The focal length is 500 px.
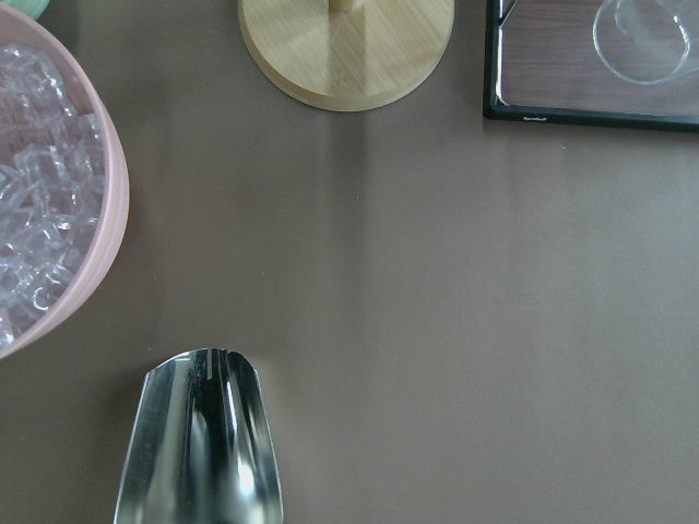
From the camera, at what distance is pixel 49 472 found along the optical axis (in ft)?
1.06

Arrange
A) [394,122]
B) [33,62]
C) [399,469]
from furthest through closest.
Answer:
[394,122] > [399,469] > [33,62]

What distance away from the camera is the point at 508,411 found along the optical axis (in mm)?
335

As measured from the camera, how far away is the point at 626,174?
1.152 feet

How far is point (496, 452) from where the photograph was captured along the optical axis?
1.090ft

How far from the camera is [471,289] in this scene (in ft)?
1.12

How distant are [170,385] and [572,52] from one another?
351 millimetres

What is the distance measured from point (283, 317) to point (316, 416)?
6.9 centimetres

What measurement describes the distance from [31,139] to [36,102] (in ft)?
0.07

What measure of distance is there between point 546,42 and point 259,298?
26.7 cm

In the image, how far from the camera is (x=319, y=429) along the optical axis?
33.1cm

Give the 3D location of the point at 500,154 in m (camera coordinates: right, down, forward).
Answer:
(0.104, -0.074, 0.351)

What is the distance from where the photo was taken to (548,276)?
1.128 feet

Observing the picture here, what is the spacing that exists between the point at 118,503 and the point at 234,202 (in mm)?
198

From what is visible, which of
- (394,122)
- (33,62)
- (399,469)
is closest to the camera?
(33,62)

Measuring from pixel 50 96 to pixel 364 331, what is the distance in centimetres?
23.9

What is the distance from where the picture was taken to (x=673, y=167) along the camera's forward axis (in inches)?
13.86

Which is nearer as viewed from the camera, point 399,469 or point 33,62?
point 33,62

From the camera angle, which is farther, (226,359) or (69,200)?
(226,359)

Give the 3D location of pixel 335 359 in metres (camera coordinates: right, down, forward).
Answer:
(-0.010, 0.066, 0.336)

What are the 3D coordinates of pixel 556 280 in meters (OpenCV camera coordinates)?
(0.140, 0.013, 0.344)

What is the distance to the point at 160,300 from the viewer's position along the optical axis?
1.106 feet
